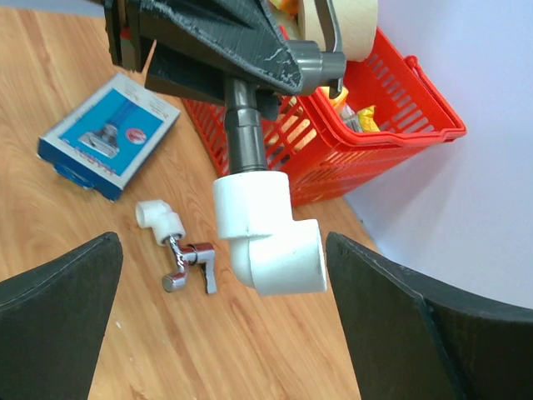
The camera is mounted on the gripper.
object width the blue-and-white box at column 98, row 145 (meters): 0.113
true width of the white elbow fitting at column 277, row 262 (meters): 0.042
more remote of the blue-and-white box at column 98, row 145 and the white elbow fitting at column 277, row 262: blue-and-white box
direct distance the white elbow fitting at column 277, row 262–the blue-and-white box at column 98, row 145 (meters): 0.376
